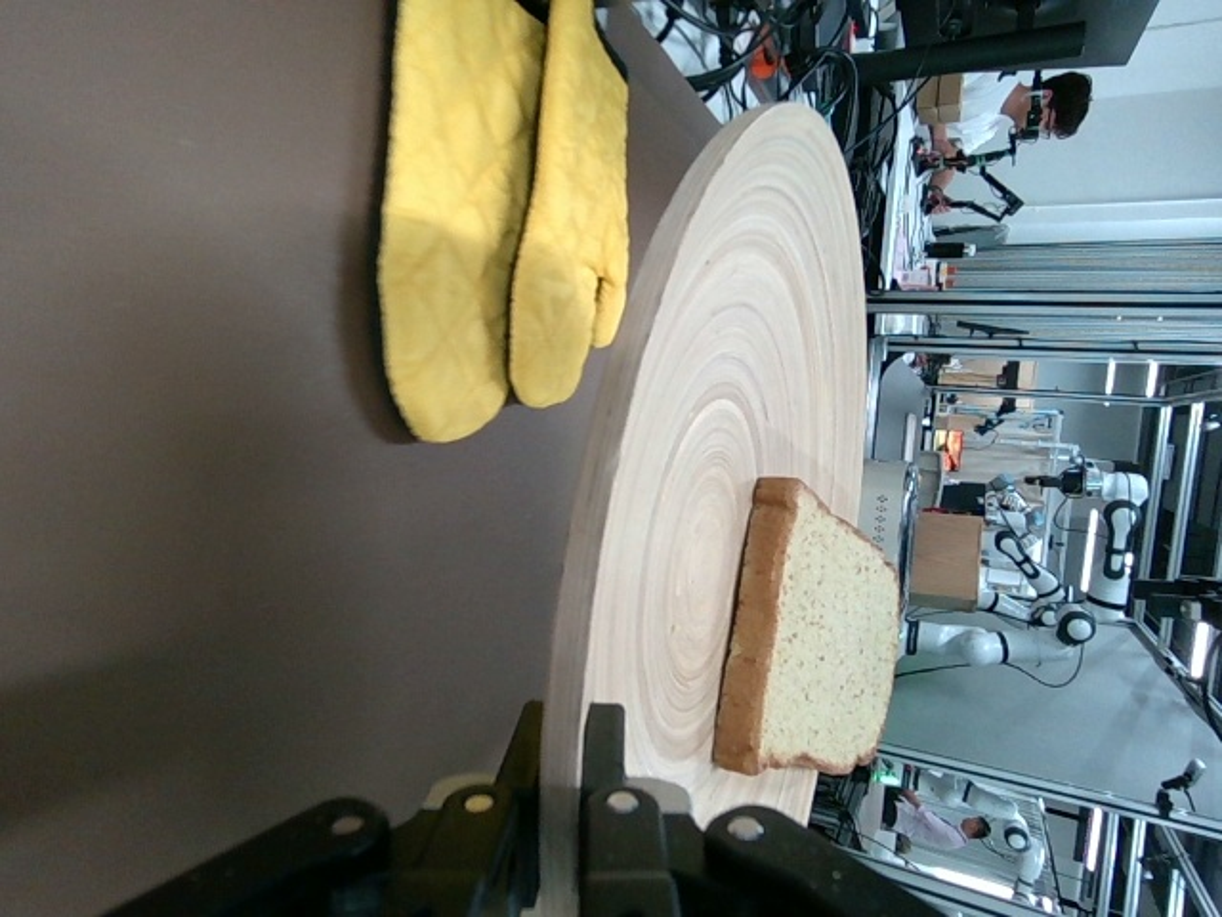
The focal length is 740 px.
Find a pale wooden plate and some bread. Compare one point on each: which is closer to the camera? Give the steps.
Pale wooden plate: at (736, 367), depth ≈ 23.9 cm
Bread: at (808, 677), depth ≈ 29.5 cm
Depths: 23.9 < 29.5
Closer to the camera: pale wooden plate
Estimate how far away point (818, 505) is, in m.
0.298
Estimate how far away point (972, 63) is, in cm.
101.1
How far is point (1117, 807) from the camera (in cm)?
196.9
